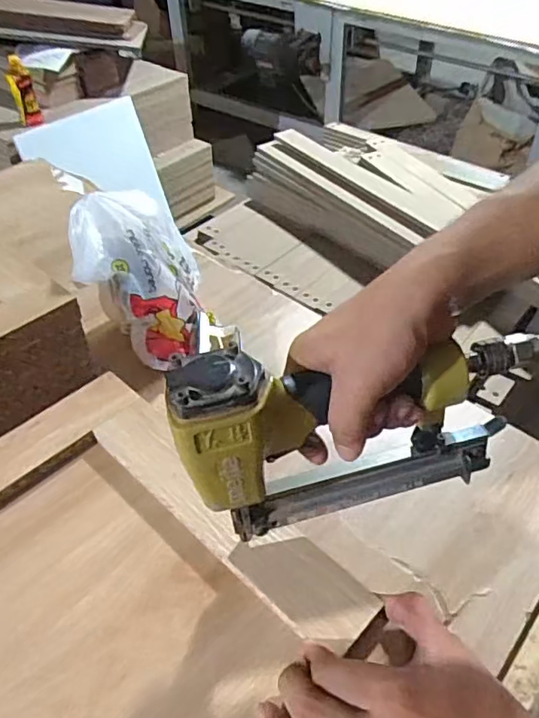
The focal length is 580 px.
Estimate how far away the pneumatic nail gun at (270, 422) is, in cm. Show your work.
Endpoints: (178, 456), (485, 373)
Physical size ~ 22.6 cm
Apparent size = sqrt((485 - 178)**2 + (456 - 373)**2) = 318 px
Depth = focal length * physical size / apparent size = 580 * 22.6 / 318 = 41.2 cm
